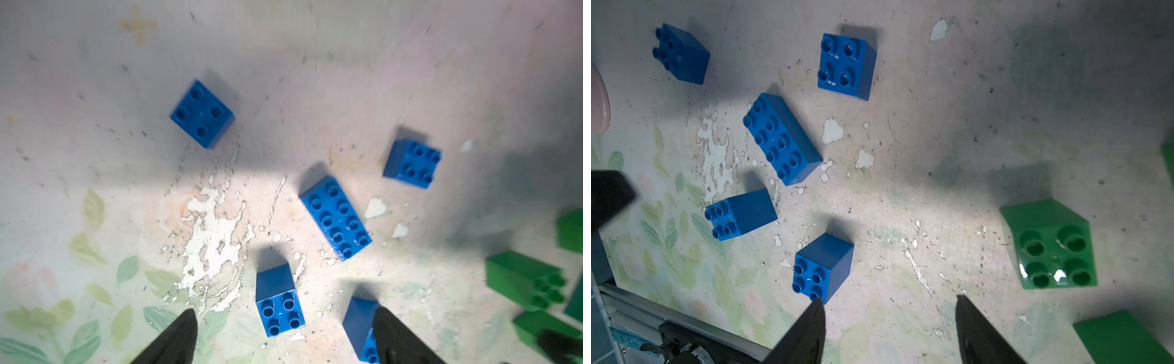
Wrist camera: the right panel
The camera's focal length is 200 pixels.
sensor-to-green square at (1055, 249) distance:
99 mm
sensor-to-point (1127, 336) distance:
117 mm
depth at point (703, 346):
290 mm
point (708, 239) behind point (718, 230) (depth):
75 mm
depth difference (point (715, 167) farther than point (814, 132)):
51 mm
